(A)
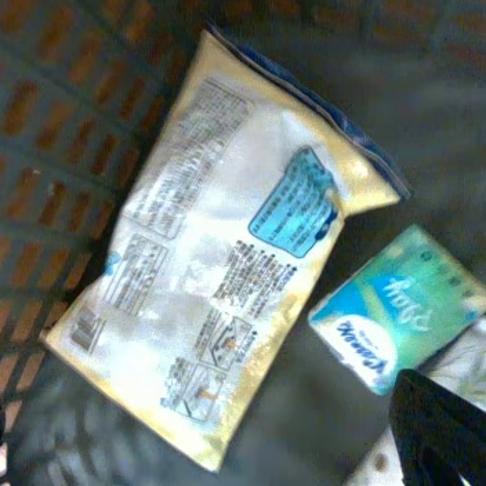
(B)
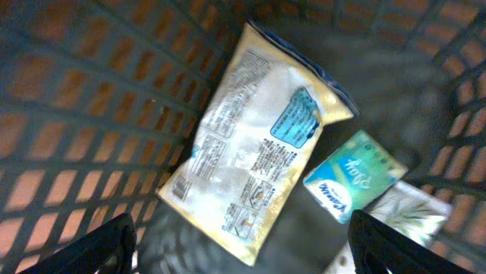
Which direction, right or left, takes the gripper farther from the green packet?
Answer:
Left.
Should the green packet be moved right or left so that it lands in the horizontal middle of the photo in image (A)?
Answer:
Left.
